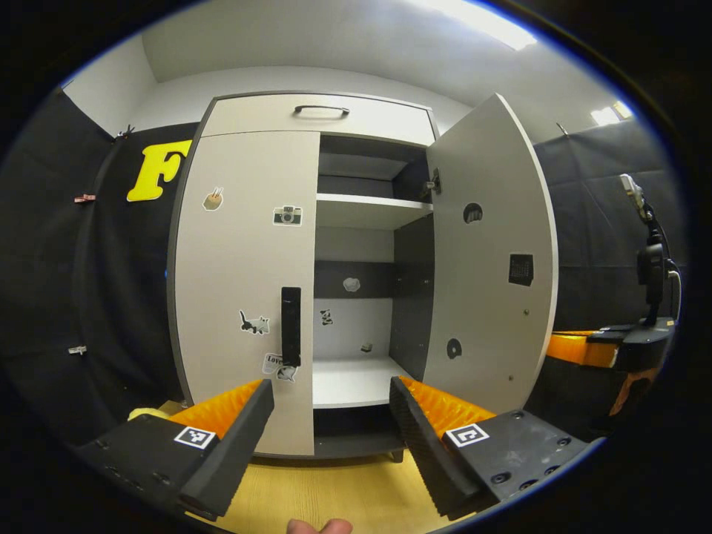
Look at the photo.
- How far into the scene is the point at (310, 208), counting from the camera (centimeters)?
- From where the picture was taken, the point at (310, 208) is about 38.7 cm away.
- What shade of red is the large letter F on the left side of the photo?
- It is yellow, not red.
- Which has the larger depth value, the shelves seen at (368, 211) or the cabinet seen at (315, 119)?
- Seen from the camera, of the shelves seen at (368, 211) and the cabinet seen at (315, 119) the further one is the shelves.
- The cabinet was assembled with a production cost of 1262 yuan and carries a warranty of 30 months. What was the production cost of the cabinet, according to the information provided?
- 1262 yuan
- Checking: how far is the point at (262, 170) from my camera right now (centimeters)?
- The image puts the point at (262, 170) at a depth of 37.1 cm.
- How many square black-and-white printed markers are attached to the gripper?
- Two markers
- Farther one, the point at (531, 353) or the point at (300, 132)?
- Of the point at (531, 353) and the point at (300, 132), the one sitting further away is the point at (300, 132).
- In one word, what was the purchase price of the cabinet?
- Unknown
